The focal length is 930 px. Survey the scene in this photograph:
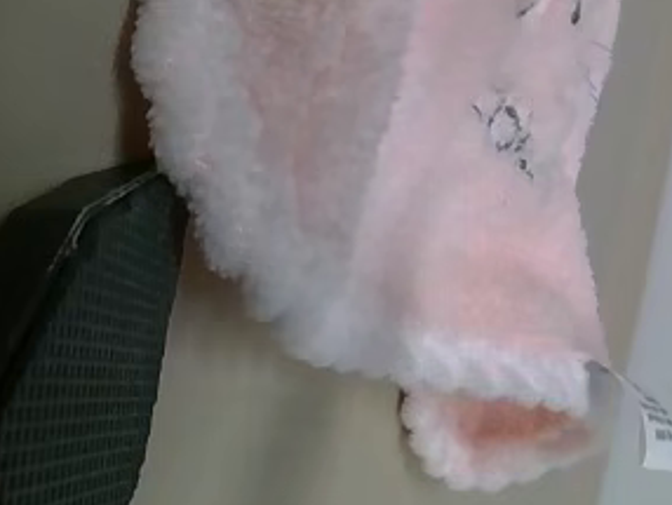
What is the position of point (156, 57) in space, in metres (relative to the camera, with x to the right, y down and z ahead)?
(-0.016, -0.017, 0.082)

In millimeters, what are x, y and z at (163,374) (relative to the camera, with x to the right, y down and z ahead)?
(-17, 12, 97)

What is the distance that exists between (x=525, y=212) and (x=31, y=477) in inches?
4.74

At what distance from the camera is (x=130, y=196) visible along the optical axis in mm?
81

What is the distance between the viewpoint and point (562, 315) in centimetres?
18.4

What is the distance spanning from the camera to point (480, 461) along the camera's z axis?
0.206 meters

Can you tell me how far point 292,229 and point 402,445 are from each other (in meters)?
0.101

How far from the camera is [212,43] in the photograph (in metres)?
0.084

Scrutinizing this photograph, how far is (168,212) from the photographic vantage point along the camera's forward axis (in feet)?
0.283

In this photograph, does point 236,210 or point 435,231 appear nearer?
point 236,210

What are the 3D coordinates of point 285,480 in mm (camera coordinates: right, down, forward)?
(-7, 31, 135)

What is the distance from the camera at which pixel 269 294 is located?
0.322 feet

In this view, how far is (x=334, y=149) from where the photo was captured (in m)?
0.097

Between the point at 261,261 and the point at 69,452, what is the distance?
0.029 metres

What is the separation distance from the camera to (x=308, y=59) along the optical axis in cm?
9.2

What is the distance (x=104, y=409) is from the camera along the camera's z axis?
78mm

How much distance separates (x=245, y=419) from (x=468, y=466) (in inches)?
3.78
